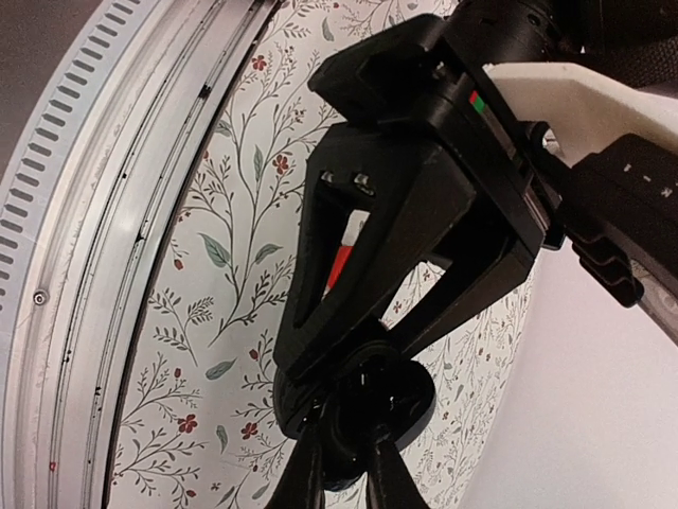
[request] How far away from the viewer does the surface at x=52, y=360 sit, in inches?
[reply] 8
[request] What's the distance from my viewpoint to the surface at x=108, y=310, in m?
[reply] 0.22
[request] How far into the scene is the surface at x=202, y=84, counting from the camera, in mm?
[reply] 249
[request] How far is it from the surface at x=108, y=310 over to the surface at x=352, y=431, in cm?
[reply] 22
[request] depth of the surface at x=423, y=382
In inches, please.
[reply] 4
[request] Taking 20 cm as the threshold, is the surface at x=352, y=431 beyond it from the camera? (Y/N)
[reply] N
